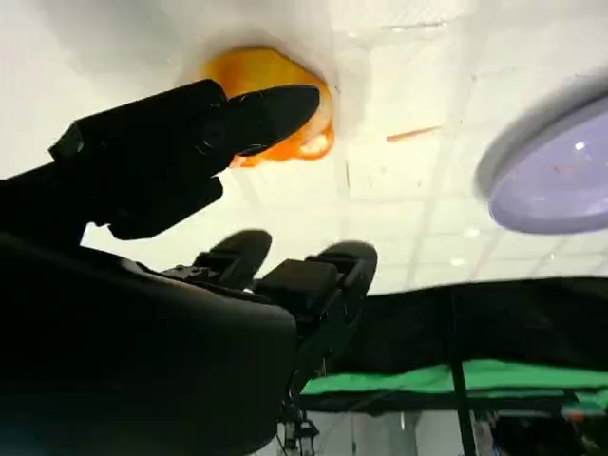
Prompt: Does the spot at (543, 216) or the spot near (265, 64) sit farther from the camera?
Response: the spot at (543, 216)

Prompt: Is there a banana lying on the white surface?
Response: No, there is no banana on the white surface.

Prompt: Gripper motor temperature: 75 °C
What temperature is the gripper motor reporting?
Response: 75 °C

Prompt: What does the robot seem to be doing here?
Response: It seems to be reaching for or handling a soft-looking orange item on a white surface.

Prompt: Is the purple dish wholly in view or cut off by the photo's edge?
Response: The purple dish is cut off by the right edge of the photo.

